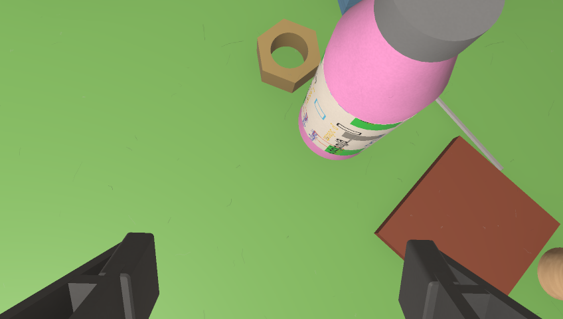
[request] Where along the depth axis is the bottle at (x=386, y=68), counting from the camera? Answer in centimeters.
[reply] approx. 12.3cm
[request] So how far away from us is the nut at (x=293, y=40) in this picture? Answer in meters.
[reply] approx. 0.231m
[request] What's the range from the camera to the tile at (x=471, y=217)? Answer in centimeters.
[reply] approx. 22.4cm
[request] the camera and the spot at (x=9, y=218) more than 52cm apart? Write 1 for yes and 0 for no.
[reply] 0
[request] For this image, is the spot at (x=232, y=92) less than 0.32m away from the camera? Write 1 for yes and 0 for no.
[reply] 1
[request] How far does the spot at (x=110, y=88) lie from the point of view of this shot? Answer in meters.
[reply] approx. 0.228m
